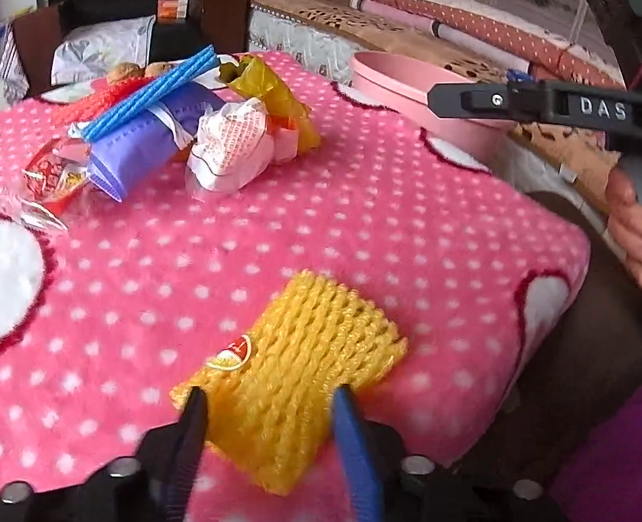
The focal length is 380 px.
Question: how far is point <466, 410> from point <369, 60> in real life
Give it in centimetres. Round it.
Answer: 47 cm

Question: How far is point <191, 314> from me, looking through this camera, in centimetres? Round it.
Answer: 15 cm

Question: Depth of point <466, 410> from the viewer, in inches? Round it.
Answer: 5 in

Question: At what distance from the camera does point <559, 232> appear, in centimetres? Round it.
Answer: 26 cm

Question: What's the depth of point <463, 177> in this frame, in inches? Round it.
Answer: 12 in

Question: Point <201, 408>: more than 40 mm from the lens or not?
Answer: yes

